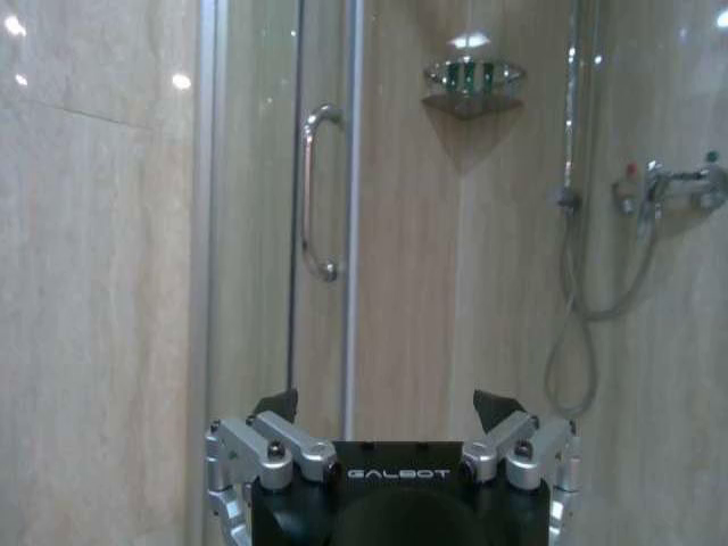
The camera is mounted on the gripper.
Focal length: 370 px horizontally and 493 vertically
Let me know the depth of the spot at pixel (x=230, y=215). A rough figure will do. Around 28 in.
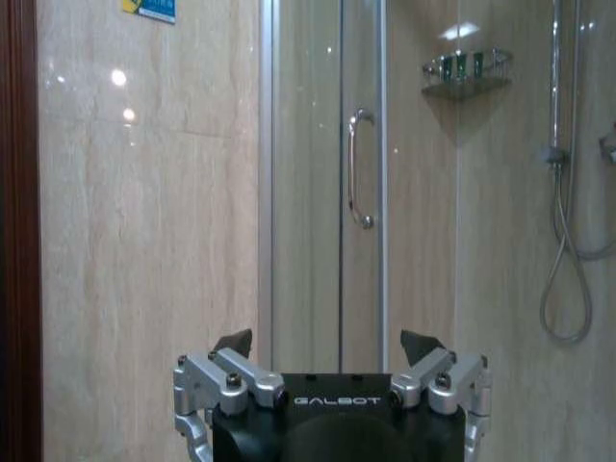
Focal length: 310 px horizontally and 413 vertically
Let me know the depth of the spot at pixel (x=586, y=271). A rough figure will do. Around 36 in.
